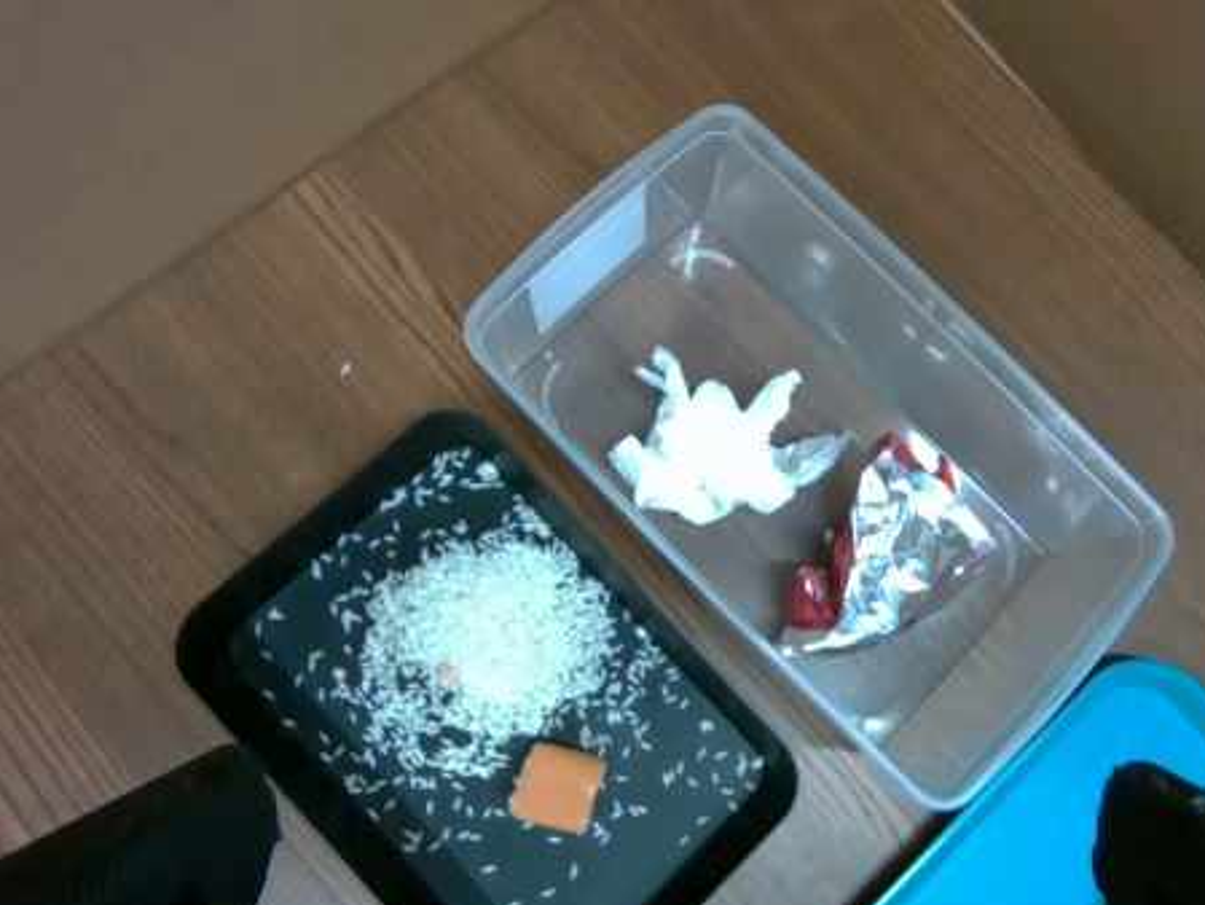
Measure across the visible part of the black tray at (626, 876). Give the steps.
Real span ≈ 19.8 cm
Opposite edges: (343, 855), (636, 586)
Span in the image = √((636 - 343)² + (855 - 586)²) = 398 px
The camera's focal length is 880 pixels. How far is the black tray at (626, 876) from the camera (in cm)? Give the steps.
Depth = focal length × real span / span in the image = 880 × 19.8 / 398 = 43.8 cm
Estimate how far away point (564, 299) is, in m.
0.468
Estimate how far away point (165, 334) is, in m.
0.478
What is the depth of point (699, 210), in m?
0.509
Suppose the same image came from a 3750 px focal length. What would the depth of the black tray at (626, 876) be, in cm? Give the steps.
Depth = focal length × real span / span in the image = 3750 × 19.8 / 398 = 186.6 cm
